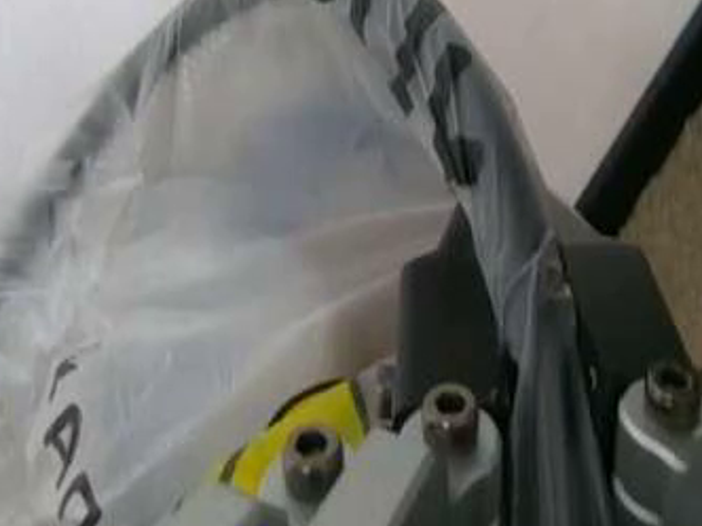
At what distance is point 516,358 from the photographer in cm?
10.1

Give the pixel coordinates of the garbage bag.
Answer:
(165, 351)

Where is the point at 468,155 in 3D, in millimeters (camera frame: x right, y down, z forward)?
(20, -14, 116)

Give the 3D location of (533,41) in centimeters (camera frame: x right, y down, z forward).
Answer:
(11.9, -10.9, 43.6)

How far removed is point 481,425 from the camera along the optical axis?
90mm

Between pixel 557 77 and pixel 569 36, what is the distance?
0.02 meters

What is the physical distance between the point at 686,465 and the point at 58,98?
1.165ft

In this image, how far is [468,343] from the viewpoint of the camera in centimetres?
10.1

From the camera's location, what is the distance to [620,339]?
0.313 feet

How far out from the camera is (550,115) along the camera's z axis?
0.47 m

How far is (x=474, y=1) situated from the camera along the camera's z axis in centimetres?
41.1

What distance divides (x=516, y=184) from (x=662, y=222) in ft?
1.46

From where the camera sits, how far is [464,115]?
0.385 feet

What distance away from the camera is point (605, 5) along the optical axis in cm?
43.9
